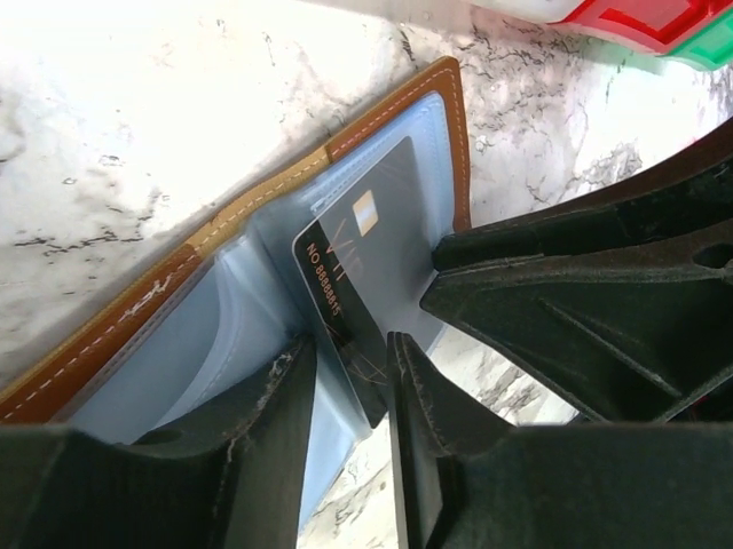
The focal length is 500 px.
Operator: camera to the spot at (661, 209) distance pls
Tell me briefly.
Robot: It's about 15.3 cm away.
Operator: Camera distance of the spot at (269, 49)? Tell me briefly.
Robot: That's 12.0 cm.
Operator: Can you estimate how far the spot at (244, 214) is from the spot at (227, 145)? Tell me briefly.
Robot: That's roughly 1.7 cm.
